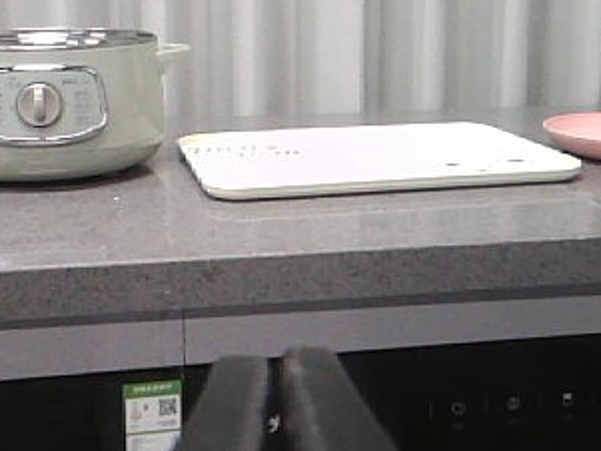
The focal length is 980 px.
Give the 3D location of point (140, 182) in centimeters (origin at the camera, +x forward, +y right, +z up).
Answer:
(93.2, -15.2, 4.0)

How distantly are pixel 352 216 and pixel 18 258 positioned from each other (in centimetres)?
27.1

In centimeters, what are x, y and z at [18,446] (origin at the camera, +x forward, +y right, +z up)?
(72.2, -20.4, -16.0)

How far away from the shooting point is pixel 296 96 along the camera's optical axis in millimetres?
1393

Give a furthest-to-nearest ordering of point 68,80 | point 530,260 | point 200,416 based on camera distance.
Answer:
1. point 68,80
2. point 530,260
3. point 200,416

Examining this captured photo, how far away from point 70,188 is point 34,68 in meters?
0.114

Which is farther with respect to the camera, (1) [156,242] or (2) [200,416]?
(1) [156,242]

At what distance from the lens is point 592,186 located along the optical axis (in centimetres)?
93.4

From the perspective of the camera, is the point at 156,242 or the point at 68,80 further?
the point at 68,80

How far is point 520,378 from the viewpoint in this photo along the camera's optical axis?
2.593 feet

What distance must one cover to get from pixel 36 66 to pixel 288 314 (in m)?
0.333

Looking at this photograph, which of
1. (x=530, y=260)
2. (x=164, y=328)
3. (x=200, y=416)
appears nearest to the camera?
(x=200, y=416)

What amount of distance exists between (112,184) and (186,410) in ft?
0.890

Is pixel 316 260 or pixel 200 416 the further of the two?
pixel 316 260

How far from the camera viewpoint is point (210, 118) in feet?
4.391

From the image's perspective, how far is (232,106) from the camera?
137.4cm

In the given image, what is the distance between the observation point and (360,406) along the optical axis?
0.345 ft

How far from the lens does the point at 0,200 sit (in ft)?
2.812

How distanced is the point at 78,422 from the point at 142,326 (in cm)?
8.6

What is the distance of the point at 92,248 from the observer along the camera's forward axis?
728 mm

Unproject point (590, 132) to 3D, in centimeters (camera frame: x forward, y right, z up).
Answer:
(113.8, 33.0, 10.6)

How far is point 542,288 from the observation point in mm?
786

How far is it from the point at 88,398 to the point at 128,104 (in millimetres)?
306
